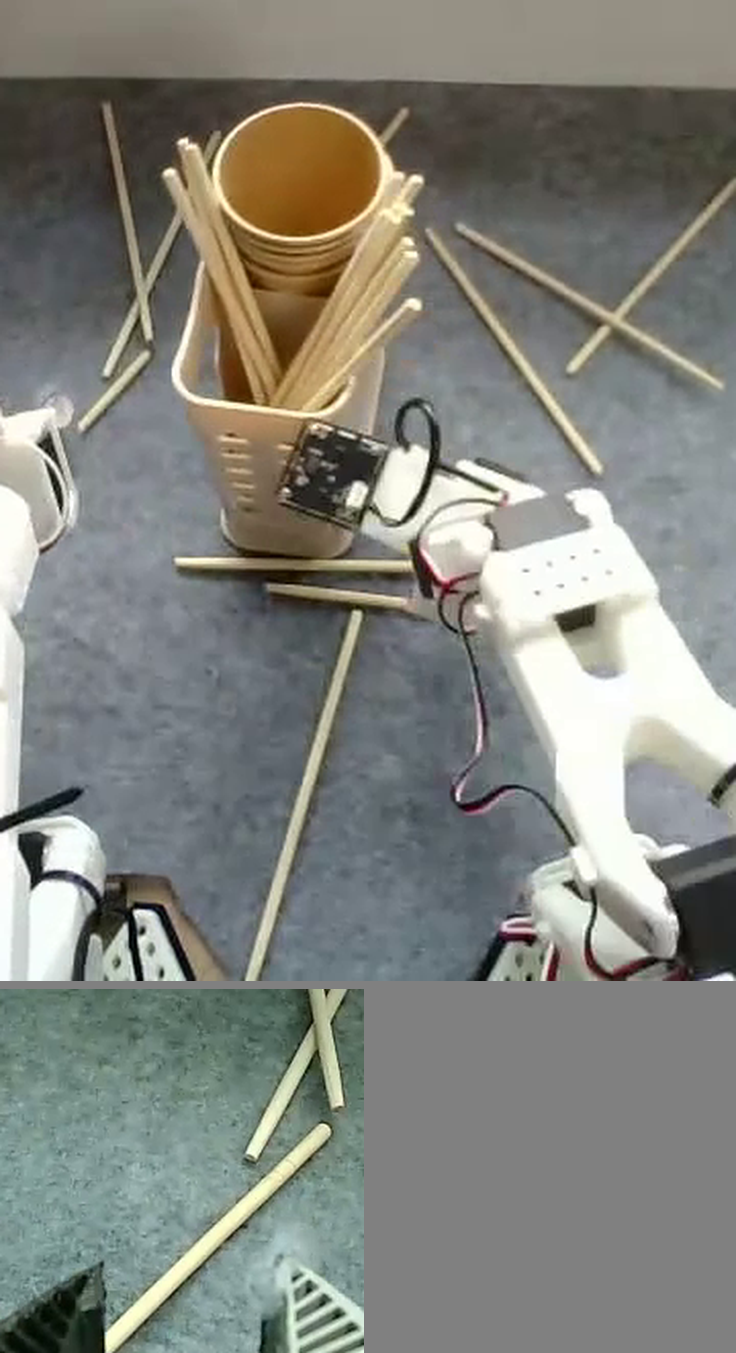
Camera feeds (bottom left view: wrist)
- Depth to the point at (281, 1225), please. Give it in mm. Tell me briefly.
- The depth of the point at (281, 1225) is 228 millimeters.
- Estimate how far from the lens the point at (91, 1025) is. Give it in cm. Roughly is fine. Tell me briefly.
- Measured from the camera, the point at (91, 1025) is 26 centimeters away.
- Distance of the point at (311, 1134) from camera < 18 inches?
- Yep.
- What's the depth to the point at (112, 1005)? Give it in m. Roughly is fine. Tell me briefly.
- The distance from the camera to the point at (112, 1005) is 0.26 meters.
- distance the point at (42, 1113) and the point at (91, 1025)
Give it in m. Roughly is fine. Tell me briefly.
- The real-world distance between the point at (42, 1113) and the point at (91, 1025) is approximately 0.04 meters.
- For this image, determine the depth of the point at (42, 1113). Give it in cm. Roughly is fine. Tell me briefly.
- The point at (42, 1113) has a depth from the camera of 24 centimeters.
